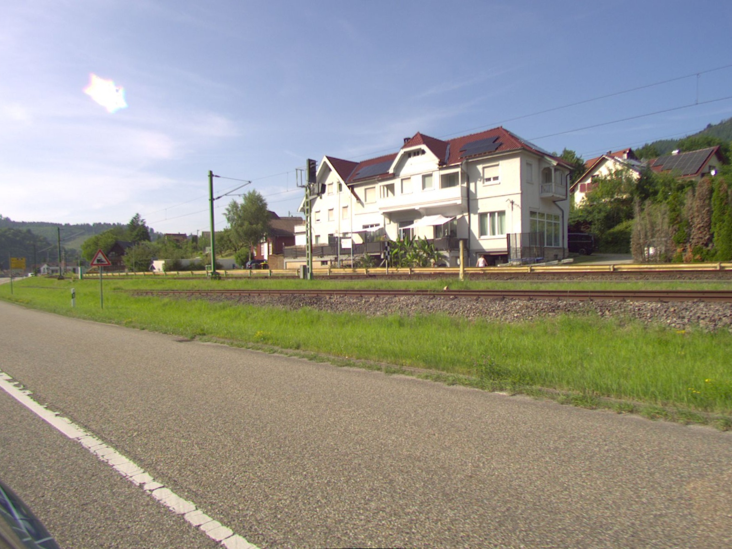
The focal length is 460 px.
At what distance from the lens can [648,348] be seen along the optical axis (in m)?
7.17

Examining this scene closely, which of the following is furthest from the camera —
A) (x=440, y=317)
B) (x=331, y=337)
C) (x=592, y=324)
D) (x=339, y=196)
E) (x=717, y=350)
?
(x=339, y=196)

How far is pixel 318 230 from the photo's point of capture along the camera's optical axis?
50.8m

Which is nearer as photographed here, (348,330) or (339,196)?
(348,330)

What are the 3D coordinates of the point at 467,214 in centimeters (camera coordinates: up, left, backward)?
(474, -825, -3712)

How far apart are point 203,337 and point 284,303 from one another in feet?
15.3

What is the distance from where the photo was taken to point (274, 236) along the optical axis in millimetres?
66764

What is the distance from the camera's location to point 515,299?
11.6 meters

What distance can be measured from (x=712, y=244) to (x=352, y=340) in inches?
823

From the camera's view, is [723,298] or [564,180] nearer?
[723,298]

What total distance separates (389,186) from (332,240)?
7.63 metres

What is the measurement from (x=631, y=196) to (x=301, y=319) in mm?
44213

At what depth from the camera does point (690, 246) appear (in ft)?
72.7

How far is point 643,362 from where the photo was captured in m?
6.30

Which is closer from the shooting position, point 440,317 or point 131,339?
point 440,317

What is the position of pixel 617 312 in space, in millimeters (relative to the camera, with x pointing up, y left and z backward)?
(-724, -4991, -9033)

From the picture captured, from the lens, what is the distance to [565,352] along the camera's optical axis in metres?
7.04

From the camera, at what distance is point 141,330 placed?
45.8ft

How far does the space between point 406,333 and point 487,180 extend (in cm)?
2920

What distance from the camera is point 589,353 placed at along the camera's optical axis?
6.86 m

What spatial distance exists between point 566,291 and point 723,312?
4.30 m

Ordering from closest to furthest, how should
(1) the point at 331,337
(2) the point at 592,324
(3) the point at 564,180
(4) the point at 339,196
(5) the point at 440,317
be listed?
(2) the point at 592,324 < (1) the point at 331,337 < (5) the point at 440,317 < (3) the point at 564,180 < (4) the point at 339,196

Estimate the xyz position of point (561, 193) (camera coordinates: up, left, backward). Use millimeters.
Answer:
(6457, -15952, -37214)
